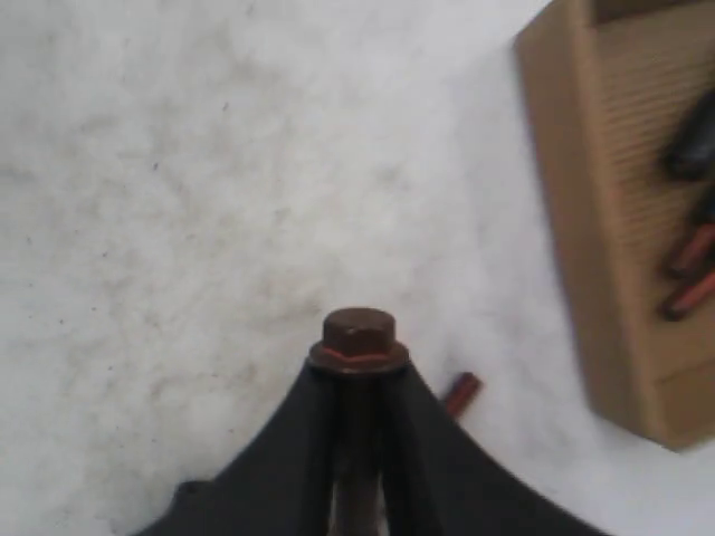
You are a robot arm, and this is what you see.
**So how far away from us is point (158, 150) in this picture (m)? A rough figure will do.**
roughly 0.18 m

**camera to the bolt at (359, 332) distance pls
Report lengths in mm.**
roughly 97 mm

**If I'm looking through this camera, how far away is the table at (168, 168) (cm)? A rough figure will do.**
roughly 18 cm

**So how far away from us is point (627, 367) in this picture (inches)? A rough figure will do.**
roughly 7 in

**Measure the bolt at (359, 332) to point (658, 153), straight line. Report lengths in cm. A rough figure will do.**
roughly 17 cm

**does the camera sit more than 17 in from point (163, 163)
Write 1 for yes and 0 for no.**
0

